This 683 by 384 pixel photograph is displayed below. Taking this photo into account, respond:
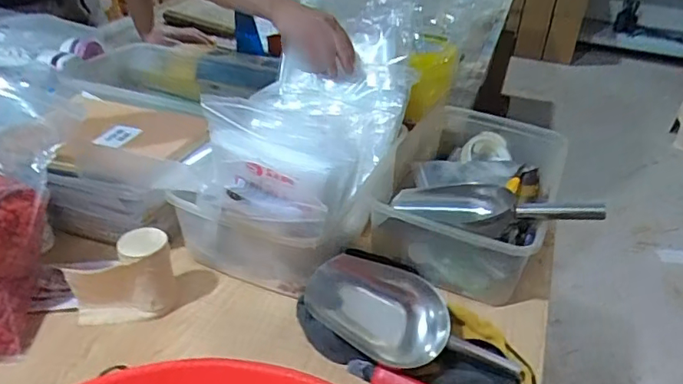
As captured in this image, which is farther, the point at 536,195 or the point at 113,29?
the point at 113,29

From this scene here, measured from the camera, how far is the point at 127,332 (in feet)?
2.203

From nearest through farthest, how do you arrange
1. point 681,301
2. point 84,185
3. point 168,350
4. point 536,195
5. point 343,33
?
1. point 168,350
2. point 84,185
3. point 536,195
4. point 343,33
5. point 681,301

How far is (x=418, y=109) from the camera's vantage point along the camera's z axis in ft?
3.011

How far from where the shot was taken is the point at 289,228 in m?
0.633

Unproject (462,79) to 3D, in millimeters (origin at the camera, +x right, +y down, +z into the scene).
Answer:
(258, -241, 1144)

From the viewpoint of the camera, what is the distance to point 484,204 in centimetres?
75.1

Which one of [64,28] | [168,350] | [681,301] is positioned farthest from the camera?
[681,301]

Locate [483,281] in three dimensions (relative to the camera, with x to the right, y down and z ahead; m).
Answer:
(0.201, 0.127, 0.756)

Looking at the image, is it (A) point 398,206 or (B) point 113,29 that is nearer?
(A) point 398,206

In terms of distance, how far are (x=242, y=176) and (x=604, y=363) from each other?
1.376 meters

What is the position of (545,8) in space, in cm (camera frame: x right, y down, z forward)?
(101.8, -92.0, 266.5)

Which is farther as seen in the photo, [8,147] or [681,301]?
[681,301]

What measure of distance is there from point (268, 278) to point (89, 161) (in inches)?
10.91

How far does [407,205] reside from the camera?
76.3 cm

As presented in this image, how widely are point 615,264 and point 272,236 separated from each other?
5.461 ft

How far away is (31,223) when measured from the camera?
2.091ft

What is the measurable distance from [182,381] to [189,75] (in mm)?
797

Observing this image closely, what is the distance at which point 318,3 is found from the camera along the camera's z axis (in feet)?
3.483

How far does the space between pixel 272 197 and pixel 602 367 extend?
1330mm

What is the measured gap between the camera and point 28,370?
62.6cm

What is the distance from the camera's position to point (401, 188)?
2.611ft

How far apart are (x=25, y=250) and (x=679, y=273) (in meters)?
2.015
